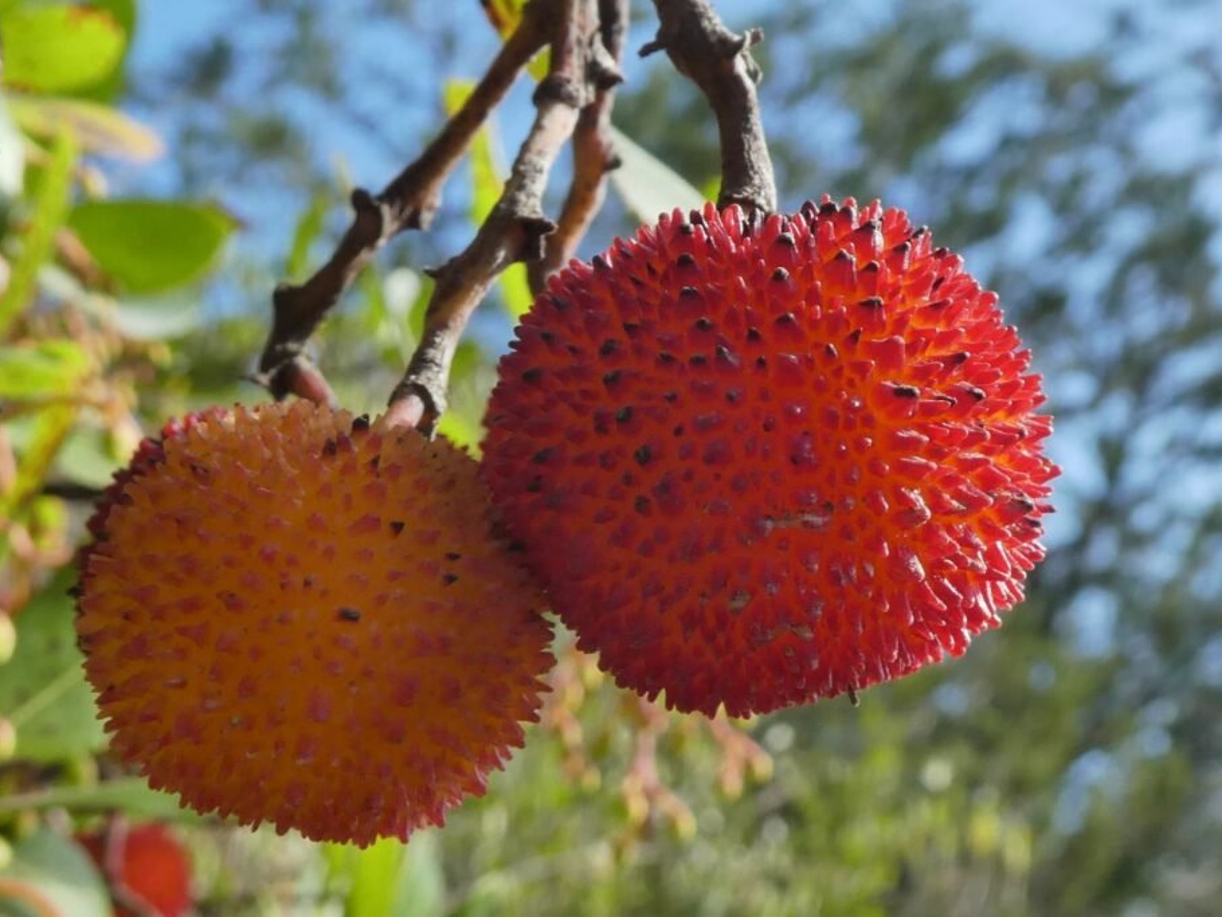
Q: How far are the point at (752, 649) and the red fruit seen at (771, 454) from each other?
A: 0.7 centimeters
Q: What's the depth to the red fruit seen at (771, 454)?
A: 8.4 centimeters
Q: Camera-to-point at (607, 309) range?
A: 8.7 centimeters
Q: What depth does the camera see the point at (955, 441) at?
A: 8.6 centimeters
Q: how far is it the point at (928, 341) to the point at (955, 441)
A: 0.4 centimeters
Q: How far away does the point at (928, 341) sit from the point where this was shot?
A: 8.7 centimeters
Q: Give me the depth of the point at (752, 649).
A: 8.4 centimeters
